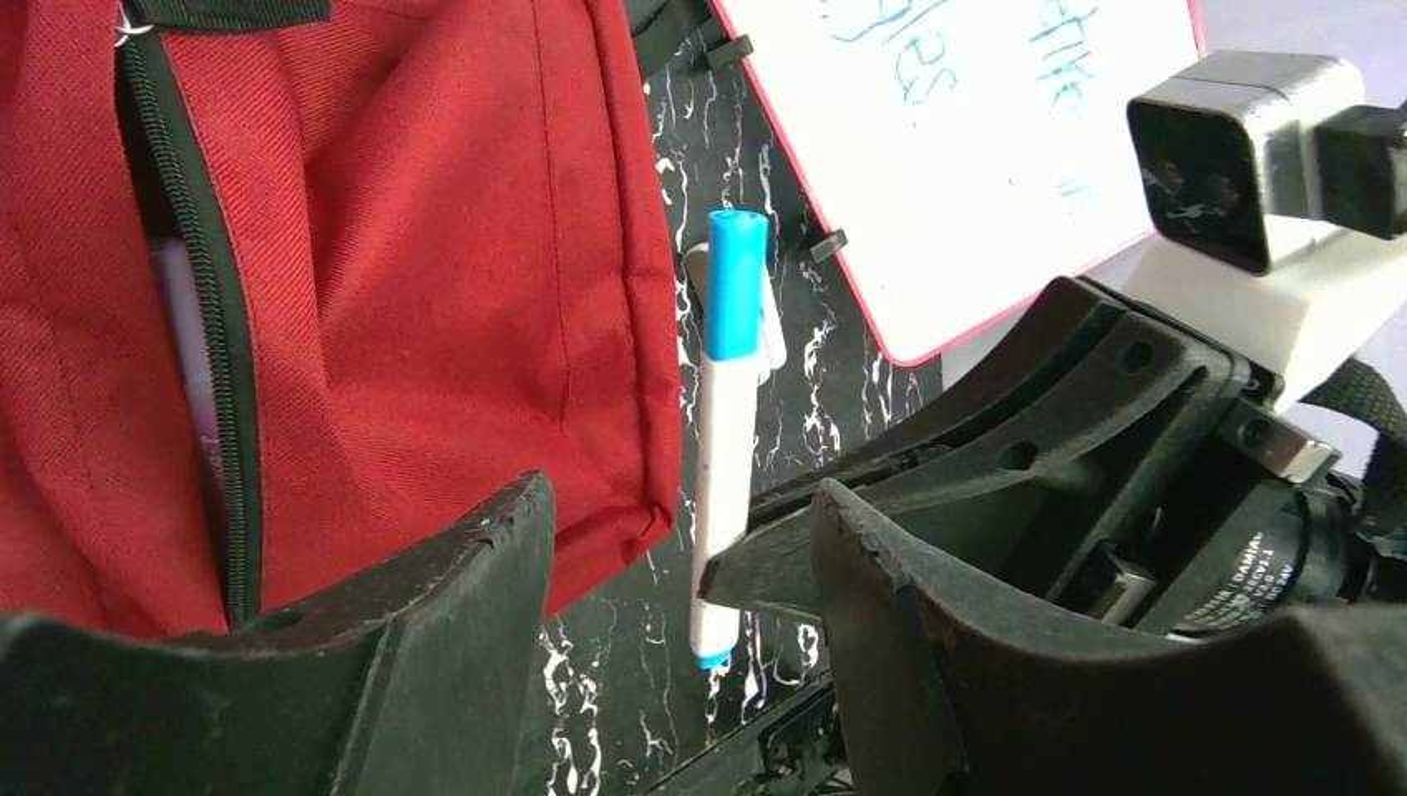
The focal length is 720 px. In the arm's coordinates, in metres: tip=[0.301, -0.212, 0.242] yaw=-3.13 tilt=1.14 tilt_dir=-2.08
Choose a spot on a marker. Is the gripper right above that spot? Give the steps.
Marker: at (727, 431)
Going straight down, the gripper lands at: (402, 465)
Error right in the image: about 0.016 m
Error up in the image: about 0.012 m
Image right, in the arm's axes = (cos(yaw), sin(yaw)) = (cos(-3.13), sin(-3.13)) = (-1.000, -0.012)
Image up, in the arm's axes = (-sin(yaw), cos(yaw)) = (0.012, -1.000)
Move = error right * image right + error up * image up = 0.016 * (-1.000, -0.012) + 0.012 * (0.012, -1.000) = (-0.016, -0.012) m
Target = tip + move = (0.301, -0.212) + (-0.016, -0.012) = (0.285, -0.224) m
Length of the move = sqrt((-0.016)^2 + (-0.012)^2) = 0.02000 m
Lined up (within 0.02 m)? 0.02000 >= 0.02, so no
